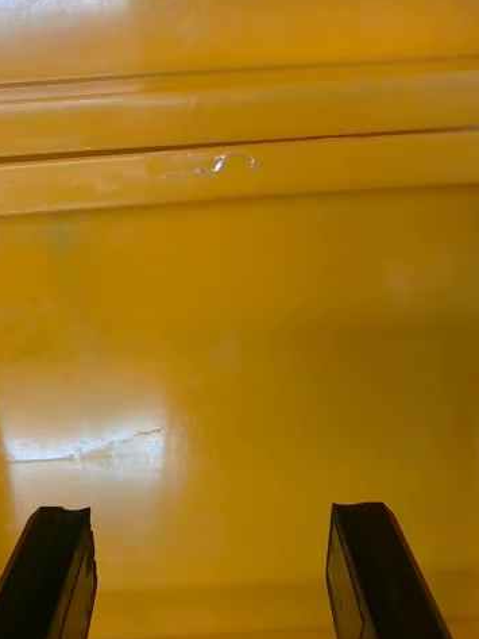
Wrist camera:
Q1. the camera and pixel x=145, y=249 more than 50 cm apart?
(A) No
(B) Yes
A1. A

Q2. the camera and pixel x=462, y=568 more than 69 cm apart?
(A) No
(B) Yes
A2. A

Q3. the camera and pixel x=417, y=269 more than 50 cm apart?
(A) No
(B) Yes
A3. A

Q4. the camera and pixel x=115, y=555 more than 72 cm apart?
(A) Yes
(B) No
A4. B

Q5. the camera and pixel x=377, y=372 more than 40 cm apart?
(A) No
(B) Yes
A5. A

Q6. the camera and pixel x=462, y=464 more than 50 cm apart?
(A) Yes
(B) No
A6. B

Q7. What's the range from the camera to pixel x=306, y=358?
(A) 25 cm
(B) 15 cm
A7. A

